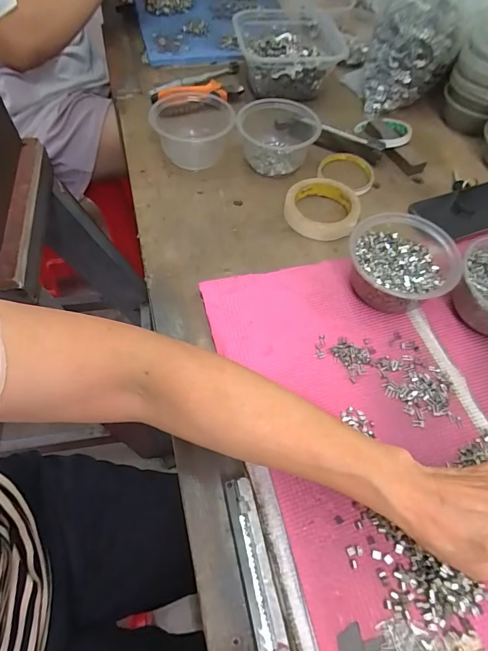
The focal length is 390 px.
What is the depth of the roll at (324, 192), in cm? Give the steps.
Edge pixels: (283, 209), (360, 209)
Actual span ≈ 10.4 cm
Apparent span = 360 - 283 = 77 px
Depth = focal length × actual span / apparent span = 390 × 10.4 / 77 = 52.7 cm
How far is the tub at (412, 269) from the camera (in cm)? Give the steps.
Edge pixels: (350, 263), (462, 263)
Actual span ≈ 12.6 cm
Apparent span = 462 - 350 = 112 px
Depth = focal length × actual span / apparent span = 390 × 12.6 / 112 = 43.9 cm
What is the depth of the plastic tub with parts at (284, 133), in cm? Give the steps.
Edge pixels: (237, 128), (321, 128)
Actual span ≈ 12.3 cm
Apparent span = 321 - 237 = 84 px
Depth = focal length × actual span / apparent span = 390 × 12.3 / 84 = 57.1 cm
